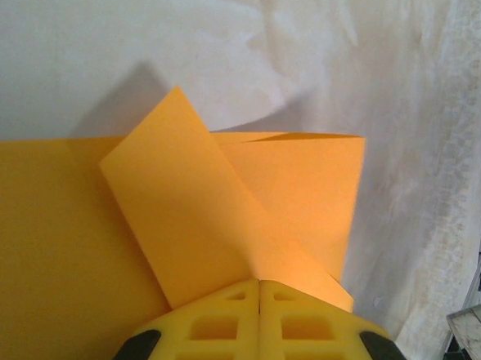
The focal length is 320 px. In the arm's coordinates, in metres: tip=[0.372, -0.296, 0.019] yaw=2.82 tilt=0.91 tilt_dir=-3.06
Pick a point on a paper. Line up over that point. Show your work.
Paper: at (187, 226)
Going straight down, the gripper lands at: (246, 291)
Error right in the picture ≈ -0.024 m
Error up in the picture ≈ 0.027 m
Picture right, in the arm's axes = (cos(yaw), sin(yaw)) = (cos(2.82), sin(2.82)) = (-0.949, 0.316)
Picture up, in the arm's axes = (-sin(yaw), cos(yaw)) = (-0.316, -0.949)
Move = error right × picture right + error up × picture up = -0.024 × (-0.949, 0.316) + 0.027 × (-0.316, -0.949) = (0.014, -0.033) m
Goal = tip + move = (0.372, -0.296) + (0.014, -0.033) = (0.386, -0.329) m
Length of the move = √(0.014² + (-0.033)²) = 0.036 m
Lined up before moving (within 0.02 m)? 0.036 ≥ 0.02, so no
